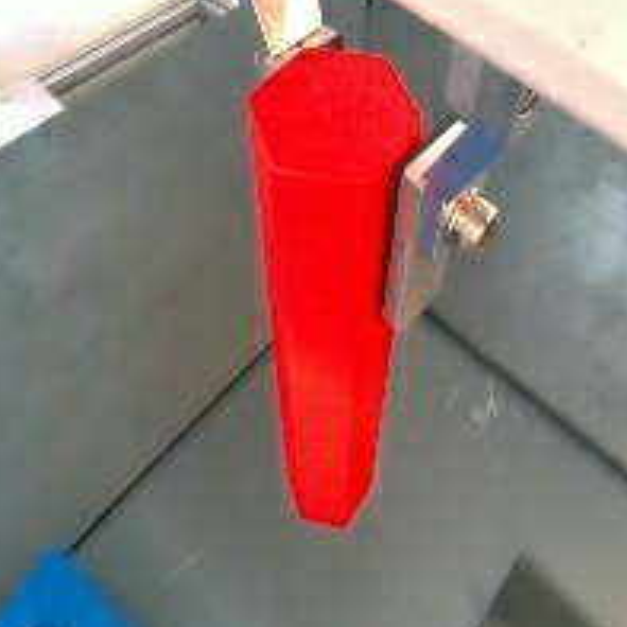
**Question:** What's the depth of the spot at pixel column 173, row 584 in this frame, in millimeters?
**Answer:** around 361 mm

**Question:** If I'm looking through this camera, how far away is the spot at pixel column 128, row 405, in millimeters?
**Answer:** around 397 mm

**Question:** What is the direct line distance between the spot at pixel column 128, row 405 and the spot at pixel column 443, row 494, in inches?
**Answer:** around 10.1 in

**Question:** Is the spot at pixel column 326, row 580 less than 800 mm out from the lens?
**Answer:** yep

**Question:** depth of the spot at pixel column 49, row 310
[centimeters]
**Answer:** around 36.9 cm

